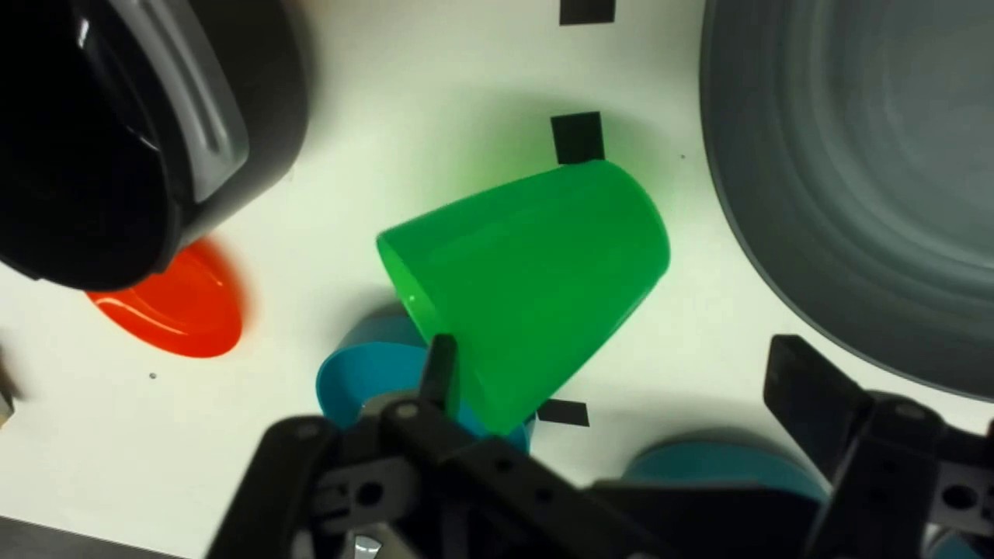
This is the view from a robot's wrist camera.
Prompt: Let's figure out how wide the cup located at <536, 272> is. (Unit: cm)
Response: 6.3

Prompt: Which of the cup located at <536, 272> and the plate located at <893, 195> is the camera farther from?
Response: plate

